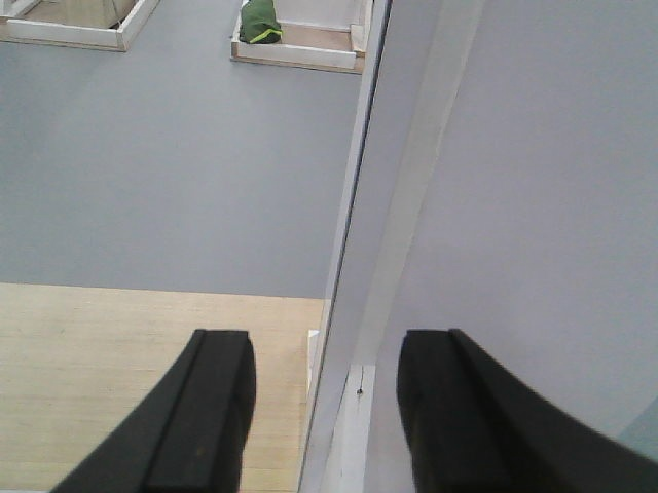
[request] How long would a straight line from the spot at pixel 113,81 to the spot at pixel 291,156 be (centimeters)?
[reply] Around 89.1 centimeters, point to point.
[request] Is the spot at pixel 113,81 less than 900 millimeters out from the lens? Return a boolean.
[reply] false
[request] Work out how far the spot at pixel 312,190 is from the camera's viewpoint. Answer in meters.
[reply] About 1.803 meters from the camera.
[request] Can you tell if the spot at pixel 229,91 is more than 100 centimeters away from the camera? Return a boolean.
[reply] true
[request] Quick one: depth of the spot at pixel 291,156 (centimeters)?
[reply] Around 194.5 centimeters.
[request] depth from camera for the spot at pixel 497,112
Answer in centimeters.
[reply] About 39.0 centimeters from the camera.
